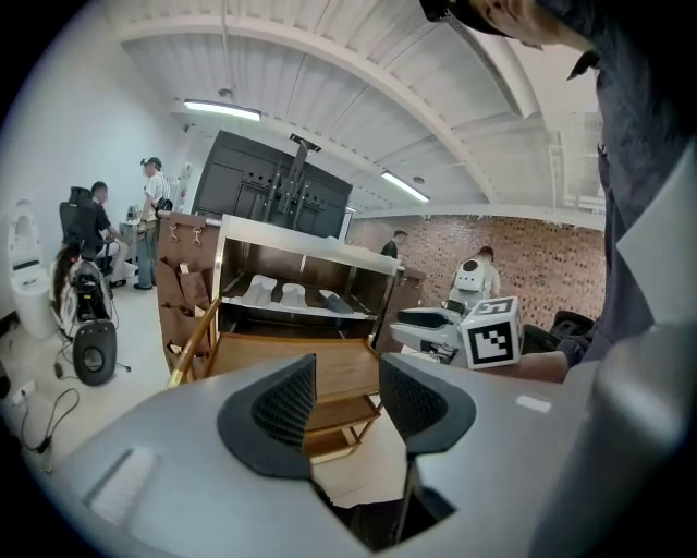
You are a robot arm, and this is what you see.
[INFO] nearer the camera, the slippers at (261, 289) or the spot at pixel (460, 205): slippers at (261, 289)
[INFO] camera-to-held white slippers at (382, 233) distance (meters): can't see any held white slippers
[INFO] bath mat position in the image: not in this picture
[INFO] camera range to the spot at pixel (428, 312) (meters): 0.3
